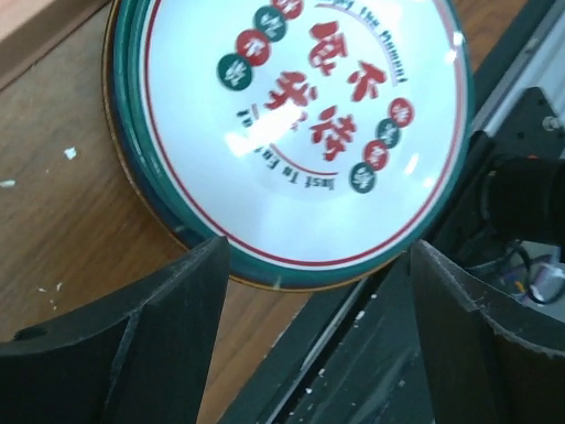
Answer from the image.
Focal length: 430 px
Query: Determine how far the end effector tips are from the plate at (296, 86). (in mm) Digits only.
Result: 114
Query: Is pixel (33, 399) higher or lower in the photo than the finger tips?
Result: lower
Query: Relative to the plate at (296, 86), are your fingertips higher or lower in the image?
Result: lower
